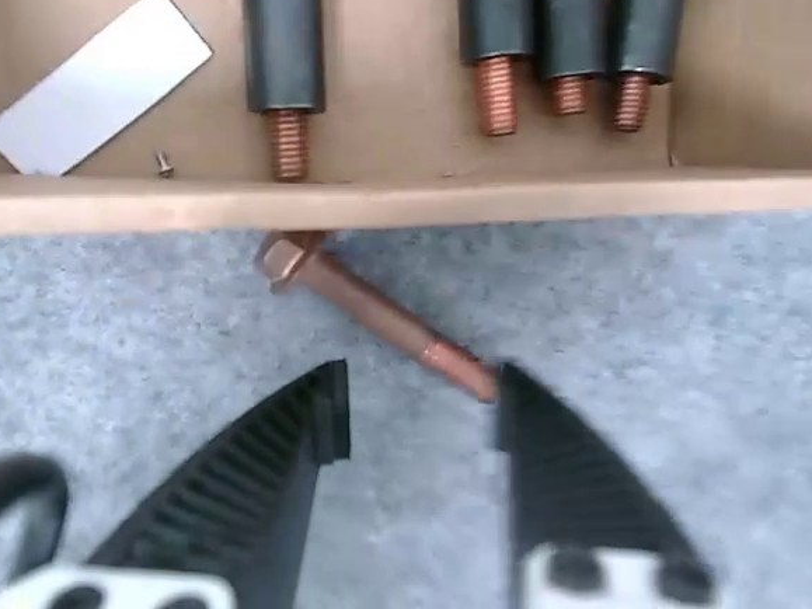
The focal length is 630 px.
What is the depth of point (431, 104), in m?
0.163
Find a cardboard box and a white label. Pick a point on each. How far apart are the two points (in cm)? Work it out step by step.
Cardboard box: pixel (389, 201), depth ≈ 9.6 cm
White label: pixel (98, 80), depth ≈ 14.2 cm
Difference across the image ≈ 7.2 cm
Depth difference = 14.2 - 9.6 = 4.6 cm
Distance = √(difference across the image² + depth difference²) = √(7.2² + 4.6²) = 8.5 cm
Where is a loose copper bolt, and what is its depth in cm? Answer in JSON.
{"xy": [376, 316], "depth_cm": 15.7}
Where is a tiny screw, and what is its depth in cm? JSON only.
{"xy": [166, 162], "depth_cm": 14.8}
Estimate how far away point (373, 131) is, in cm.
16.0
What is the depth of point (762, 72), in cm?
14.9
